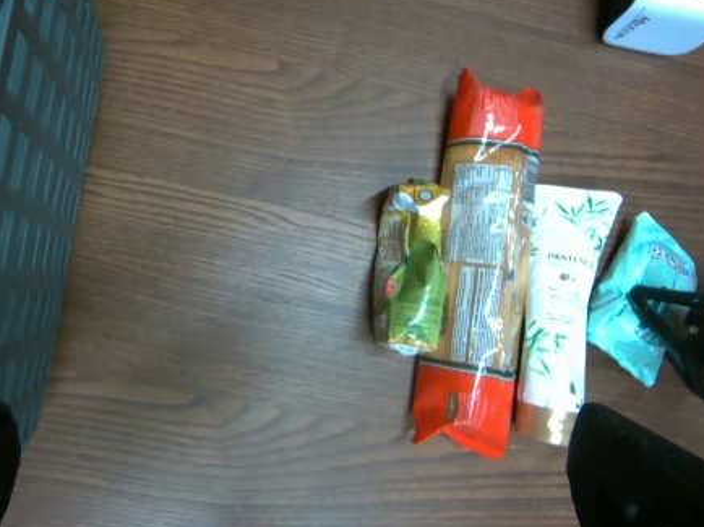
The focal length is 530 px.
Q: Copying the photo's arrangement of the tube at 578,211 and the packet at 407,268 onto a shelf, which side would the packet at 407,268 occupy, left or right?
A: left
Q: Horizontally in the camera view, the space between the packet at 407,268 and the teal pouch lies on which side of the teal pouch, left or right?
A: left
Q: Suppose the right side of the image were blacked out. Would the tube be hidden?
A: yes
